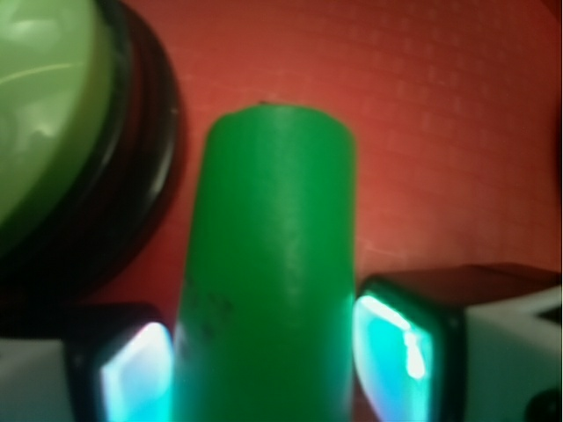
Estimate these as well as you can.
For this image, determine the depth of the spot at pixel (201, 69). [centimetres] 7.4 cm
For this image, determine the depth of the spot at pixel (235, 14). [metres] 0.079 m
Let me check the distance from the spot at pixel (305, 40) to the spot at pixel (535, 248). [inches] 3.1 in
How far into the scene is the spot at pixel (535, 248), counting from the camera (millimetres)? 65 mm
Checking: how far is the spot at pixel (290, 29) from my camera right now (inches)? 3.1 in
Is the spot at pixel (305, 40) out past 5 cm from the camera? yes
